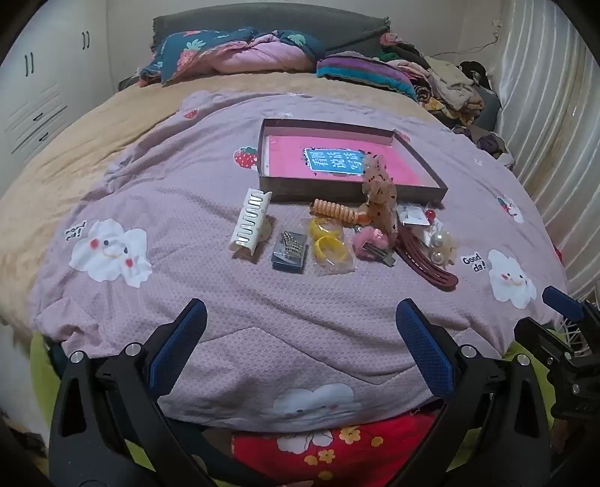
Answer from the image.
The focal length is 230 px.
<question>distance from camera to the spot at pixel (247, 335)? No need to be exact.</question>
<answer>The depth at the spot at pixel (247, 335) is 19 cm.</answer>
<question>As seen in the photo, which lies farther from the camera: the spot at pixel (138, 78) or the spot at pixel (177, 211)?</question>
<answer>Comparing the spot at pixel (177, 211) and the spot at pixel (138, 78), the more distant object is the spot at pixel (138, 78).</answer>
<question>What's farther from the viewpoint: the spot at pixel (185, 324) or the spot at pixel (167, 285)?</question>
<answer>Between the spot at pixel (185, 324) and the spot at pixel (167, 285), the object deeper in the scene is the spot at pixel (167, 285).</answer>
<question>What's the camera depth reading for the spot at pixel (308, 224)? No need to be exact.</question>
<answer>The spot at pixel (308, 224) is at a depth of 28 cm.</answer>
